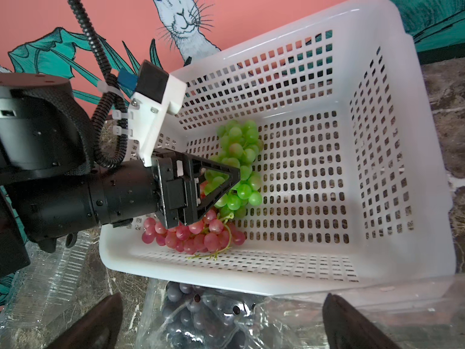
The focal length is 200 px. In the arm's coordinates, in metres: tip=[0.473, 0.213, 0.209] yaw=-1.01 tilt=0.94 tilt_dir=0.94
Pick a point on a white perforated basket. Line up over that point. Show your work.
White perforated basket: pixel (278, 272)
Going straight down, the gripper lands at: (269, 294)
Offset right in the picture ≈ 0.006 m
Offset up in the picture ≈ 0.015 m
Picture right, in the arm's axes = (cos(yaw), sin(yaw)) = (cos(-1.01), sin(-1.01)) = (0.532, -0.847)
Picture up, in the arm's axes = (-sin(yaw), cos(yaw)) = (0.847, 0.532)
Move = offset right × picture right + offset up × picture up = 0.006 × (0.532, -0.847) + 0.015 × (0.847, 0.532) = (0.016, 0.003) m
Target = tip + move = (0.473, 0.213) + (0.016, 0.003) = (0.489, 0.216) m
Distance to move = √(0.016² + 0.003²) = 0.016 m
Lined up to begin with (within 0.02 m)? 0.016 < 0.02, so yes
